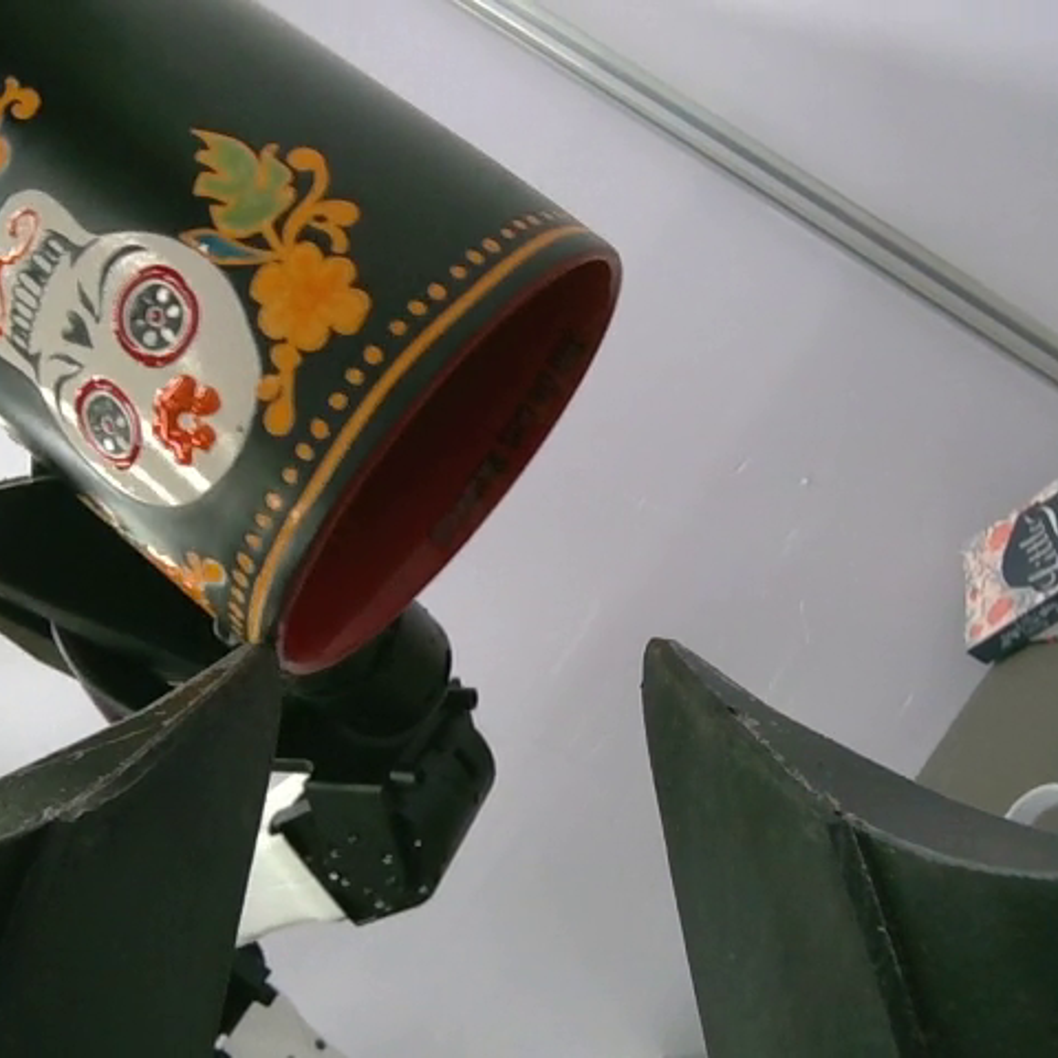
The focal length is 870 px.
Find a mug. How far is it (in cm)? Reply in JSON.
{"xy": [289, 329], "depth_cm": 12.7}
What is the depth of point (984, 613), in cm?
70.5
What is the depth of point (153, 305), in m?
0.13
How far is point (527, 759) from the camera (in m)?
0.81
